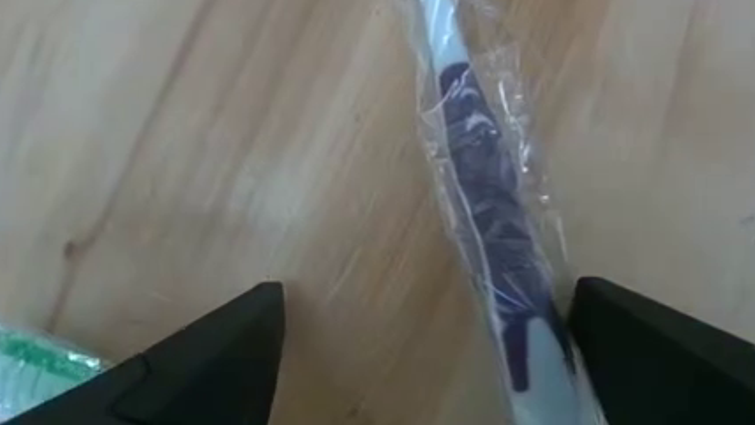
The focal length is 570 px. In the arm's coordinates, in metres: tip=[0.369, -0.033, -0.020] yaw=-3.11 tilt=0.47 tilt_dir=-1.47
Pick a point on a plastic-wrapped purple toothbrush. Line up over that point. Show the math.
Plastic-wrapped purple toothbrush: pixel (487, 196)
Where the gripper would land: (439, 300)
Error right in the image ≈ 0.008 m
Error up in the image ≈ 0.019 m
Image right, in the arm's axes = (cos(yaw), sin(yaw)) = (cos(-3.11), sin(-3.11)) = (-1.000, -0.032)
Image up, in the arm's axes = (-sin(yaw), cos(yaw)) = (0.032, -1.000)
Move = error right × image right + error up × image up = 0.008 × (-1.000, -0.032) + 0.019 × (0.032, -1.000) = (-0.007, -0.019) m
Target = tip + move = (0.369, -0.033) + (-0.007, -0.019) = (0.362, -0.052) m
Length of the move = √((-0.007)² + (-0.019)²) = 0.02025 m
Lined up to begin with (within 0.02 m)? 0.02025 ≥ 0.02, so no
